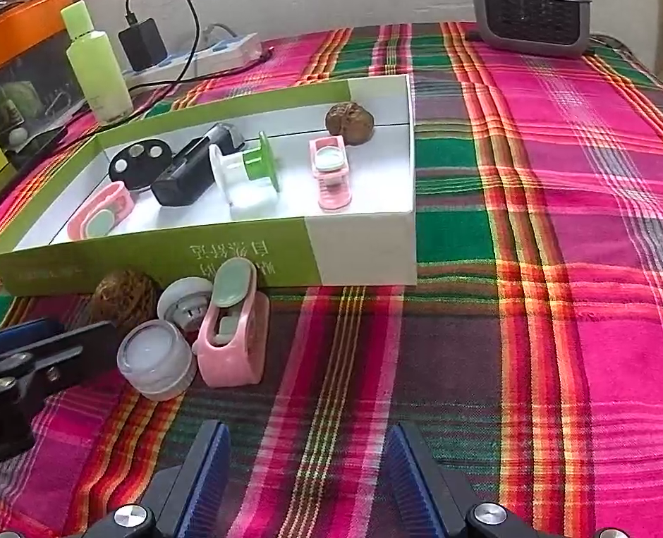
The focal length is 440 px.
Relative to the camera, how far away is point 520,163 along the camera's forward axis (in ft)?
0.717

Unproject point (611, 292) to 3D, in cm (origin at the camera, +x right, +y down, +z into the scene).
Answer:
(11.1, 0.6, 14.6)

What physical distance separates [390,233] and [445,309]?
0.035m

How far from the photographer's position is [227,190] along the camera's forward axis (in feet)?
0.736

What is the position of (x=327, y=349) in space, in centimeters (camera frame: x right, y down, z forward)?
(-0.1, 2.9, 15.4)

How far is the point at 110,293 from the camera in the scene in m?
0.162

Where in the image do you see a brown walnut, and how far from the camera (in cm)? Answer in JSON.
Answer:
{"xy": [123, 292], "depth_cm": 16.5}

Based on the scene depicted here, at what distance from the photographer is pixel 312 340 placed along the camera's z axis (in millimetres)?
158

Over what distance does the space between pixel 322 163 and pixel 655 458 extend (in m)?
0.183

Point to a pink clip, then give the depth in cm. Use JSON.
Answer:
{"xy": [235, 326], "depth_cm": 14.6}

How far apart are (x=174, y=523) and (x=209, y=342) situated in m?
0.077

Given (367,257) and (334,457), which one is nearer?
(334,457)

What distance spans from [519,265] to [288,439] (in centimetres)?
11.2

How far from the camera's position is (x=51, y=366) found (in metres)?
0.117

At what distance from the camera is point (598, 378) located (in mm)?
122

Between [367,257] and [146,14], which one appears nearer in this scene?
[367,257]

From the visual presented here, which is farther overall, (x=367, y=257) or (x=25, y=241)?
(x=25, y=241)

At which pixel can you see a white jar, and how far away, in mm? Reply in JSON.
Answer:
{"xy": [157, 356], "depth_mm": 144}

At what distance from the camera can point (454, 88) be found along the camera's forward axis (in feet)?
1.000

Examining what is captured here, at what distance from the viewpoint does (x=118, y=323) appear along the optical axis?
0.162 metres
